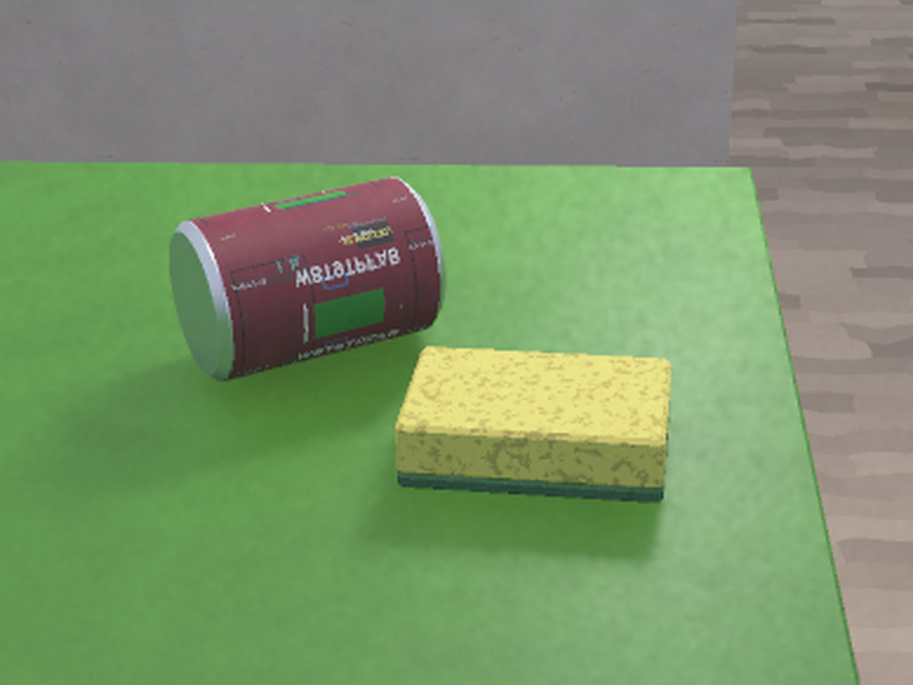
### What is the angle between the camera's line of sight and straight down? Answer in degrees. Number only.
62

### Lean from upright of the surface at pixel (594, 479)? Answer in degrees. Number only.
2

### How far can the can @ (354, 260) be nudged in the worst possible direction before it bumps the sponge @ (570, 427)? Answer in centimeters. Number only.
3.7

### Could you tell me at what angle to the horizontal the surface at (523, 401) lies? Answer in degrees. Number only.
0

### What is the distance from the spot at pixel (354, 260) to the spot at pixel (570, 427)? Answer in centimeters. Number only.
13.9

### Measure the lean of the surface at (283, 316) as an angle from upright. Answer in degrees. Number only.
4

